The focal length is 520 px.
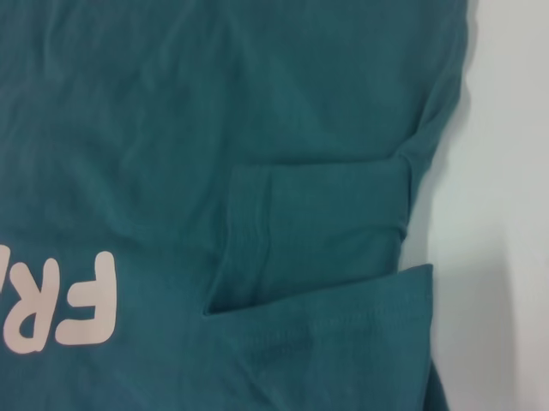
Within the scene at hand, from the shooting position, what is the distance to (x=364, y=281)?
231 mm

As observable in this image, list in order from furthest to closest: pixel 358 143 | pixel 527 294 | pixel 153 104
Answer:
pixel 153 104 > pixel 358 143 > pixel 527 294

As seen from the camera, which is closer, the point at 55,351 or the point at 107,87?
the point at 55,351

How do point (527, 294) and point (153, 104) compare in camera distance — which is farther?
point (153, 104)

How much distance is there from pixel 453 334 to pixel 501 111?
0.344 feet

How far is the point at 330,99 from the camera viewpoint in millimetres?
267

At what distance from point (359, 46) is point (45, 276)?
8.30 inches

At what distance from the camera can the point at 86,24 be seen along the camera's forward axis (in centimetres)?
34.2

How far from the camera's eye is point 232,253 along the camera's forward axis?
0.842ft

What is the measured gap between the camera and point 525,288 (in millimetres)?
219

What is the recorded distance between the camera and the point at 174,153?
28.7 centimetres

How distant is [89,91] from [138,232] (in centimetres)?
10.1

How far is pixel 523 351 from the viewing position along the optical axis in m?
0.213

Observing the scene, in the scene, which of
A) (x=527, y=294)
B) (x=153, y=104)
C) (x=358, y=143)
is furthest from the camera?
(x=153, y=104)

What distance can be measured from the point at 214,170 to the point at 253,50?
0.075 m

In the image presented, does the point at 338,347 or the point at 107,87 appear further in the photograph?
the point at 107,87

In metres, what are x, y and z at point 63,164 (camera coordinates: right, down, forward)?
(-0.126, -0.025, 0.306)

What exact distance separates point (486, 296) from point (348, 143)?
9.4 centimetres

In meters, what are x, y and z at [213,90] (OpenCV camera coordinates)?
(-0.037, -0.067, 0.294)

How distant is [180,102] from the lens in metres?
0.298

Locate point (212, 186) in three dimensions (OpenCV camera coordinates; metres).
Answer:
(-0.035, -0.012, 0.273)

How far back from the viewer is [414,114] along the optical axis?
25.2 cm
